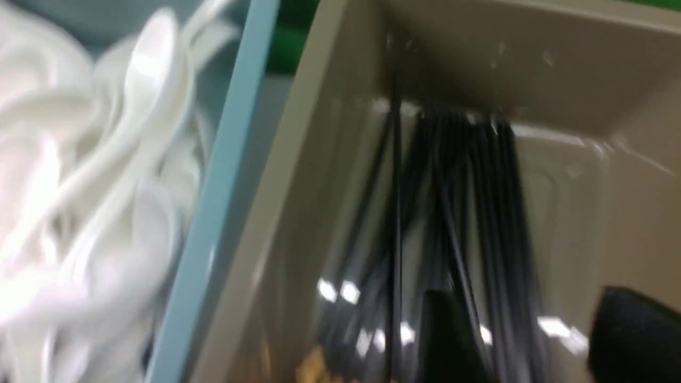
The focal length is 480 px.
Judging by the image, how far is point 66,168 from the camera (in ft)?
0.719

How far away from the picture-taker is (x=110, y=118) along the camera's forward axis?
0.754 feet

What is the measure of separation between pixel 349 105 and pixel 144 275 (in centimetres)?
14.2

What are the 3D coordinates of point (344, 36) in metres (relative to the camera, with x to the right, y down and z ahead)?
(-0.003, -0.082, 0.243)

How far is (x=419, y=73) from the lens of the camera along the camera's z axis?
0.991 feet

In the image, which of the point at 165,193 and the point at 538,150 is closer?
the point at 165,193

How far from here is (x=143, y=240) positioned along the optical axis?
21.8 cm

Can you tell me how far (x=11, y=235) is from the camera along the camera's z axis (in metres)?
0.206

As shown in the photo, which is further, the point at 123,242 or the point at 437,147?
the point at 437,147

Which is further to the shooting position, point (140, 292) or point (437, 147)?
point (437, 147)

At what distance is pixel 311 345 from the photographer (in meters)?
0.271

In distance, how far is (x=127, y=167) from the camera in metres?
0.217

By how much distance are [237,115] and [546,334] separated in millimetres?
202

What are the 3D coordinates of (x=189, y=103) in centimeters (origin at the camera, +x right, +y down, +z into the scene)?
(-8.1, -4.9, 24.3)

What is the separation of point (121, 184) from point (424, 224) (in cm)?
16.6

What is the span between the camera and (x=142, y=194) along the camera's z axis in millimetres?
209

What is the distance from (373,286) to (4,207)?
0.185 m

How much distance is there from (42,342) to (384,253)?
17.4 cm

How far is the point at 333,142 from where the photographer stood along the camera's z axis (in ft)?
0.866

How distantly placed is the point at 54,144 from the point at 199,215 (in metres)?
0.079

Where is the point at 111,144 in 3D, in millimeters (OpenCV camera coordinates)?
(-110, -26, 223)
